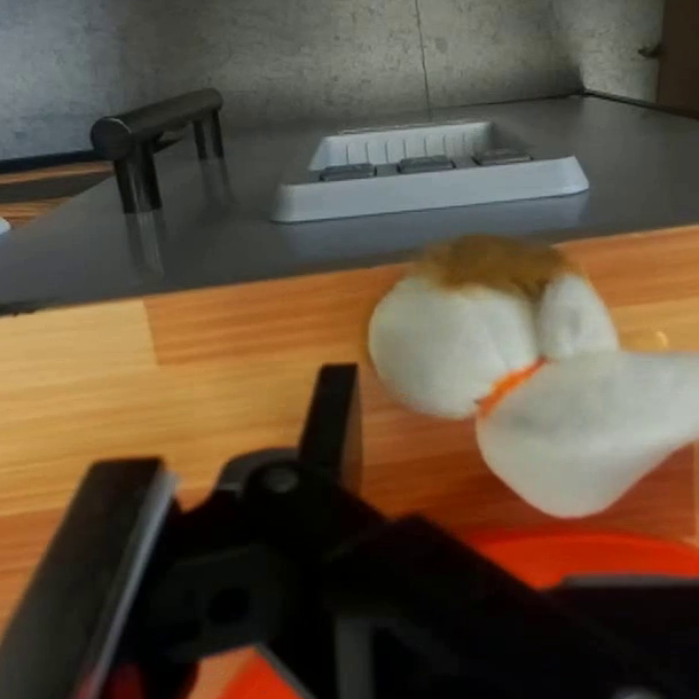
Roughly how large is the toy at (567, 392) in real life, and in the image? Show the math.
True size ≈ 6.1 cm
Opposite edges: (401, 280), (665, 458)
Size in pixels = √((665 − 401)² + (458 − 280)²) = 318 px
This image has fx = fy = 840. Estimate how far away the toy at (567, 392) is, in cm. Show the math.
Distance = focal length × true size ÷ size in pixels = 840 × 6.1 ÷ 318 = 16.1 cm
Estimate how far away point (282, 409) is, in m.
0.186
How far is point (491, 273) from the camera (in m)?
0.158
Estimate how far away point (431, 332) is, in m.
0.155
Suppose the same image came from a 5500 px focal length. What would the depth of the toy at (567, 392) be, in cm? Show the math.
Distance = focal length × true size ÷ size in pixels = 5500 × 6.1 ÷ 318 = 105.5 cm
